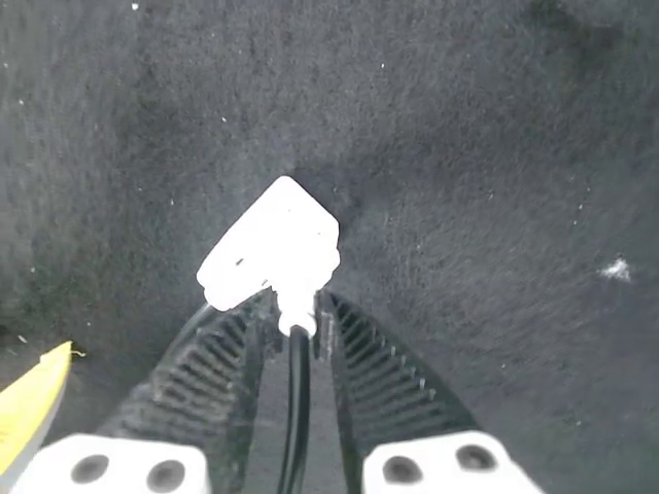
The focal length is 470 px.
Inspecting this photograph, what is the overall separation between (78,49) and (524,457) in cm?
24.4

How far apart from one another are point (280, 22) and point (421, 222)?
0.085m

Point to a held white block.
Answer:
[273, 252]

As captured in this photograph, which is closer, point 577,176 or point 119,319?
point 577,176

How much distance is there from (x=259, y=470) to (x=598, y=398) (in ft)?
0.517

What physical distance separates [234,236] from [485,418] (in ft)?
0.445

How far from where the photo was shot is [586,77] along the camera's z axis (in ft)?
0.496

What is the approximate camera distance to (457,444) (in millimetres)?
77

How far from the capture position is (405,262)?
7.11 inches

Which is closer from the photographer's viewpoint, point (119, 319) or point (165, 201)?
point (165, 201)

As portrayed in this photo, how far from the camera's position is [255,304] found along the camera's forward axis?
0.399 feet

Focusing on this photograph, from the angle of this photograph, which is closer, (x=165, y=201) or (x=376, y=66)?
(x=376, y=66)

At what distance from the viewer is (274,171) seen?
171 millimetres

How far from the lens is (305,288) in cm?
13.3

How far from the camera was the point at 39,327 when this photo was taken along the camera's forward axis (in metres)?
0.206

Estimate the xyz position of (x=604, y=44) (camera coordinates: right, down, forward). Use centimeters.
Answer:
(8.8, -6.2, 14.7)

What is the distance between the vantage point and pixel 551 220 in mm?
170

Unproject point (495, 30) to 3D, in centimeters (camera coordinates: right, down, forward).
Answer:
(5.4, -6.6, 14.8)
